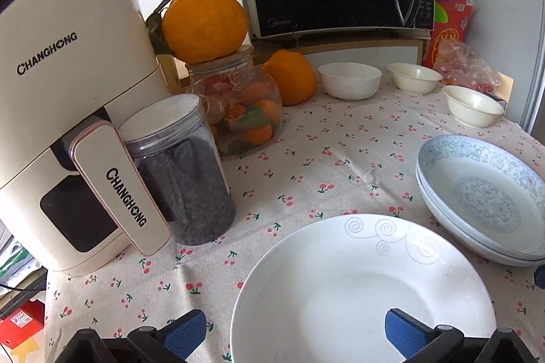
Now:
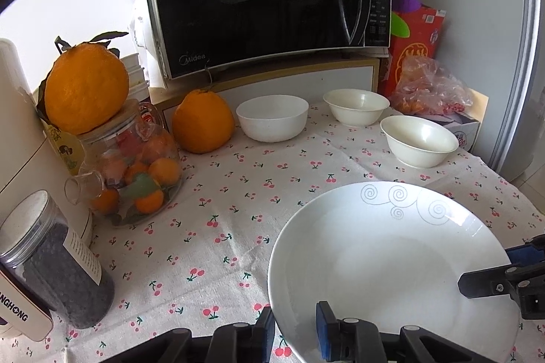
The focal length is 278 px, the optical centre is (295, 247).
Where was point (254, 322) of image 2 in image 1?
hidden
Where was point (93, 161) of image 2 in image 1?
[203, 92]
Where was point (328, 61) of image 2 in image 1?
[382, 39]
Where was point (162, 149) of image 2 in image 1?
[268, 91]
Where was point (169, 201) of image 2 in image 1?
[274, 137]
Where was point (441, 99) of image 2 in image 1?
[473, 79]
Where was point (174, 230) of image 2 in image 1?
[290, 157]
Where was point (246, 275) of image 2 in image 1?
[374, 187]
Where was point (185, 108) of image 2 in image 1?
[276, 63]
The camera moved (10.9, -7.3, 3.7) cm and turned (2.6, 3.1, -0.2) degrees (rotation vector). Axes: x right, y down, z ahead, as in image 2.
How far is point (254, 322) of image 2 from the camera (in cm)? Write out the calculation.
Match in image 1: hidden, so can't triangulate
Depth by eye: about 21.5 cm
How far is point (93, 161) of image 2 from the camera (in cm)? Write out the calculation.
Match in image 1: (203, 92)
Lens distortion: too large to triangulate
Depth by eye: about 23.7 cm
